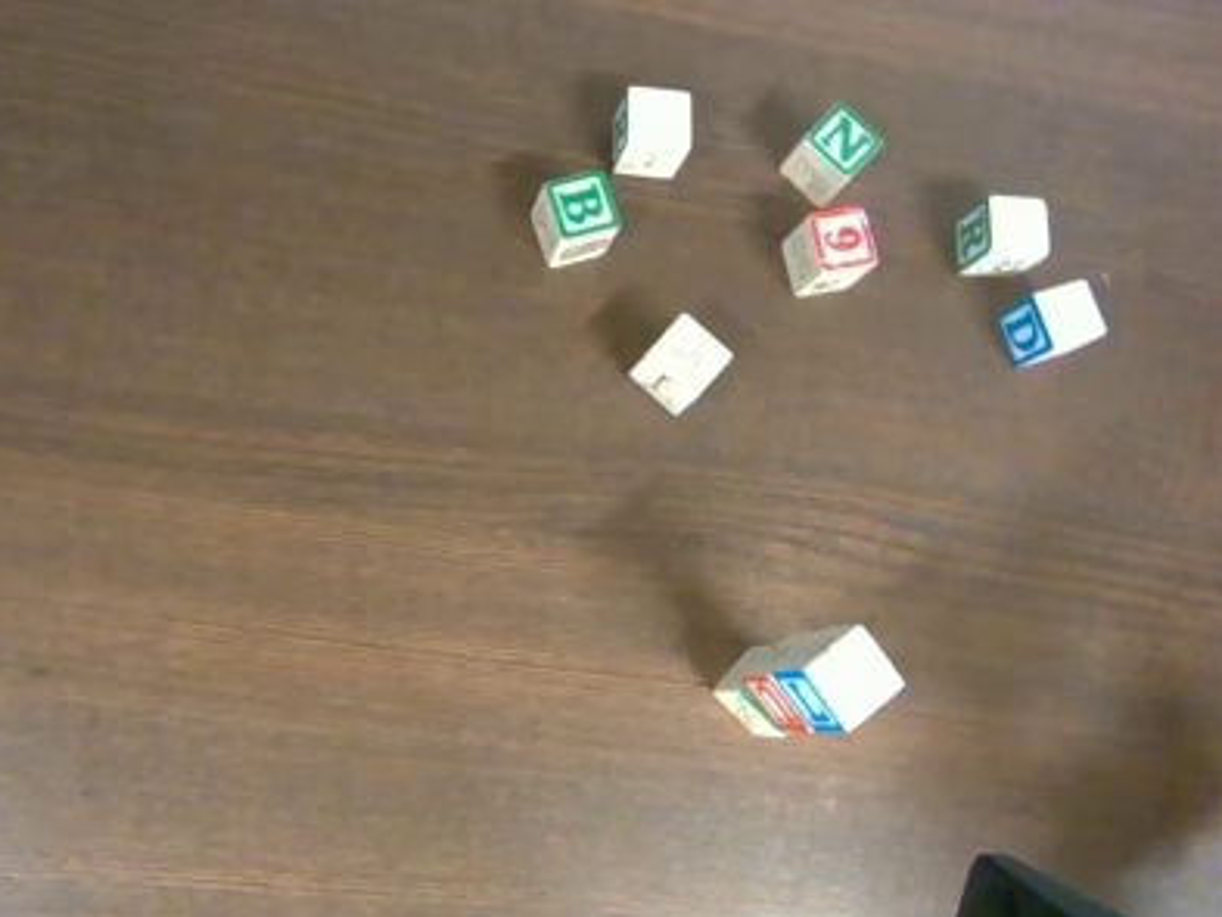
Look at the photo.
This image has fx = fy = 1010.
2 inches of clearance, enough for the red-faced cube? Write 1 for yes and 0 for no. 1
